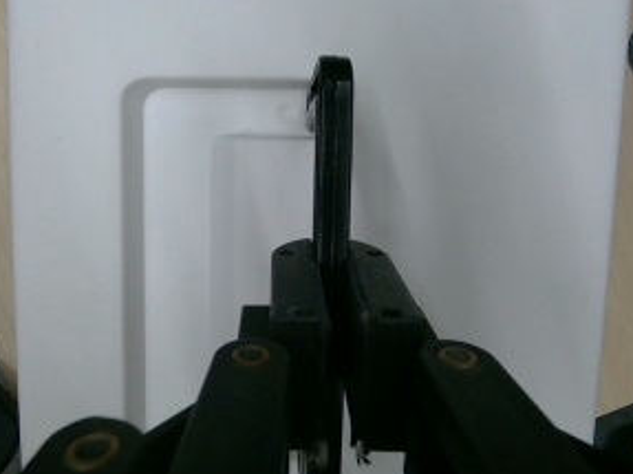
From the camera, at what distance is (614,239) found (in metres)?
0.384

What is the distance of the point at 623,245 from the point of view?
1.266ft

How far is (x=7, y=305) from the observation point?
0.974 feet

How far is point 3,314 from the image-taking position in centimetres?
29.7

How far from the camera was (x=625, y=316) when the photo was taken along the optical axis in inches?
15.36

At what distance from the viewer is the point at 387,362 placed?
0.075 metres

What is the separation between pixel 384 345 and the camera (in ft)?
0.246

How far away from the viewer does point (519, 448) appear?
54 mm

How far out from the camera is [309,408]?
75 millimetres
